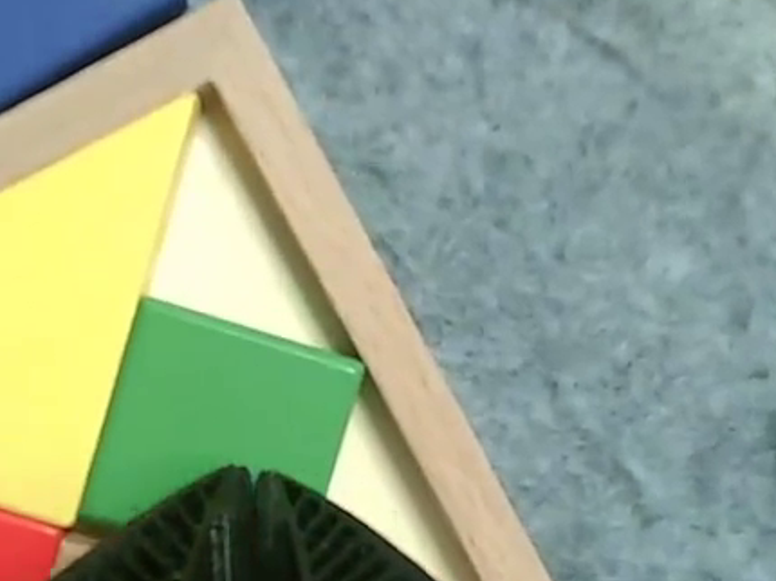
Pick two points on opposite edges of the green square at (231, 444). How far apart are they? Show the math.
Physical size ≈ 3.5 cm
Opposite edges: (109, 408), (331, 474)
Apparent size = √((331 - 109)² + (474 - 408)²) = 232 px
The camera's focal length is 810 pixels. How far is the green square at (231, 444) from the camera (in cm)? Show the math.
Distance from the camera = focal length · physical size / apparent size = 810 · 3.5 / 232 = 12.2 cm
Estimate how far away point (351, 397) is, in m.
0.12
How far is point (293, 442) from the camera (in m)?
0.12
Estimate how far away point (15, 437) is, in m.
0.12
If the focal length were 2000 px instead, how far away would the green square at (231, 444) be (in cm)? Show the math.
Distance from the camera = focal length · physical size / apparent size = 2000 · 3.5 / 232 = 30.2 cm
